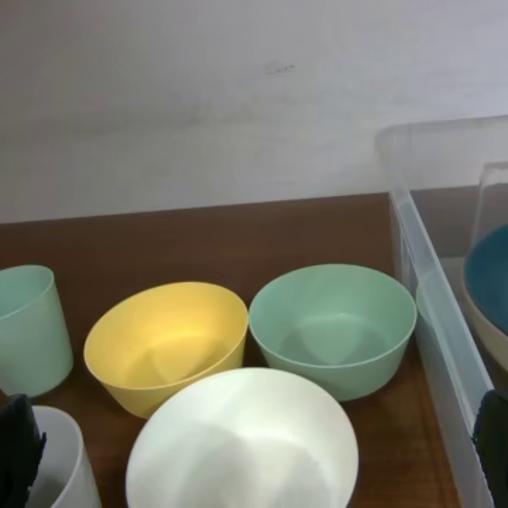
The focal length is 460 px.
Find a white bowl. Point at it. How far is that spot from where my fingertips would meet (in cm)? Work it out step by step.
Where the fingertips would meet: pixel (258, 417), depth ~ 9.5 cm
White bowl: pixel (247, 445), depth ~ 28.4 cm
Ahead = object depth - fingertip depth = 28.4 - 9.5 = 18.9 cm
Right of the fingertips ~ -0.9 cm
Down from the fingertips ~ 8.4 cm
Distance = sqrt(ahead**2 + right**2 + down**2) = sqrt(18.9**2 + (-0.9)**2 + 8.4**2) = 20.7 cm
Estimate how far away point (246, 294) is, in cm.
44.4
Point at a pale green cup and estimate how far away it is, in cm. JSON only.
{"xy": [14, 357], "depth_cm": 32.4}
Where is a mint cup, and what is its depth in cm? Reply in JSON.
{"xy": [335, 311], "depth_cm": 38.9}
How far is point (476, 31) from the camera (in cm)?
51.0
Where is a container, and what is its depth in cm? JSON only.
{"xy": [165, 339], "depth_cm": 38.8}
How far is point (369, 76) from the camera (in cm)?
54.4
